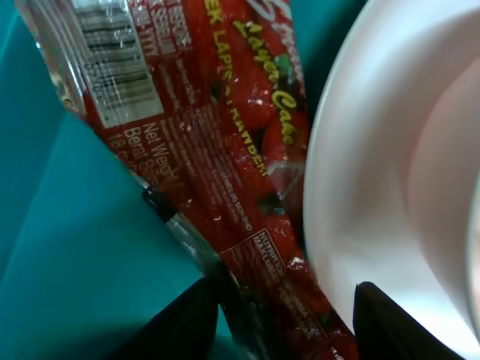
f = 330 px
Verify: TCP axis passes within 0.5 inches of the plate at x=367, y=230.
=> no
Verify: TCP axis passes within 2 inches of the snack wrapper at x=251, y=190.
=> yes
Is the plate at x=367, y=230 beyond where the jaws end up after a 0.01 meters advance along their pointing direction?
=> yes
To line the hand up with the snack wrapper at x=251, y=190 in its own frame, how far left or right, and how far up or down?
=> left 0.4 inches and up 1.2 inches
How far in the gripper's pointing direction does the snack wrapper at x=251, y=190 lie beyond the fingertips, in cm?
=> 1 centimeter
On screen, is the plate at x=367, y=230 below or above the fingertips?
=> above
